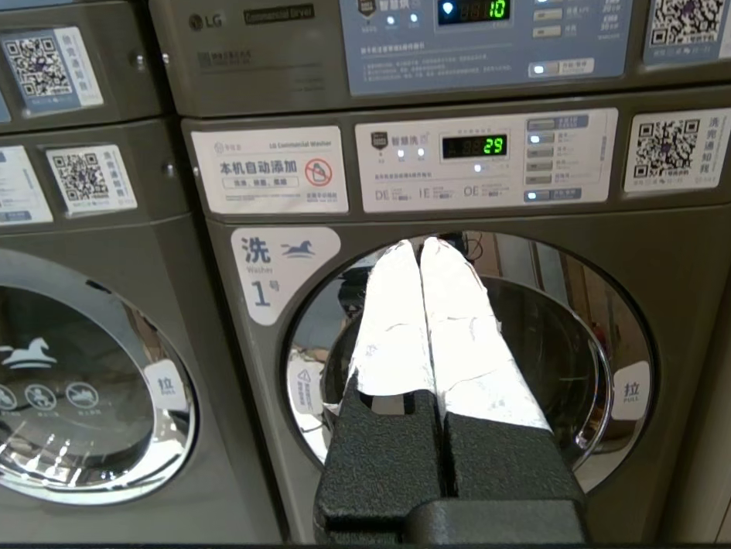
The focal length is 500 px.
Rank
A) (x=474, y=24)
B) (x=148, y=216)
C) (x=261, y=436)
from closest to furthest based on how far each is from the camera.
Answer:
(x=474, y=24) < (x=148, y=216) < (x=261, y=436)

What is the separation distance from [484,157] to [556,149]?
3.02 inches

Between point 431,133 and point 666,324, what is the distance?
0.406 meters

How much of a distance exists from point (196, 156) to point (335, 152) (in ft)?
0.585

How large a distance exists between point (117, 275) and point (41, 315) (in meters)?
0.169

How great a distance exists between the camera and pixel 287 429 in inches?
32.57

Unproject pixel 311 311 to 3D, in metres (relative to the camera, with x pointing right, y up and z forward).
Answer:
(-0.074, -0.051, 0.697)

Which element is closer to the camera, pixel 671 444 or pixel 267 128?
pixel 267 128

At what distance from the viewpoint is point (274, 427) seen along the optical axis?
0.833 meters

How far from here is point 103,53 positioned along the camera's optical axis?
59.0 centimetres

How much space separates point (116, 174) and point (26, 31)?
0.178 meters

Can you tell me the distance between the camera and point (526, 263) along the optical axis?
0.622 meters

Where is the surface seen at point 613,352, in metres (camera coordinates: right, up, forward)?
(0.337, -0.106, 0.677)

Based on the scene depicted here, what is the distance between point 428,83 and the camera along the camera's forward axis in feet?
1.716

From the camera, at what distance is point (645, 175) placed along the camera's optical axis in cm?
55.1

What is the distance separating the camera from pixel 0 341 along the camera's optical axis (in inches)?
32.43

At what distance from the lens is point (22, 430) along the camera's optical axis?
911 mm

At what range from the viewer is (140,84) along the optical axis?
24.41 inches

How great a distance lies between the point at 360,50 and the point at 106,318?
0.550 m

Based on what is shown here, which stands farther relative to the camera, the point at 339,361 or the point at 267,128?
the point at 339,361

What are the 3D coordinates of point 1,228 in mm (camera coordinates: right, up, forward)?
(-499, 64, 700)

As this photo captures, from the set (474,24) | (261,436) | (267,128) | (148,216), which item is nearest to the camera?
(474,24)
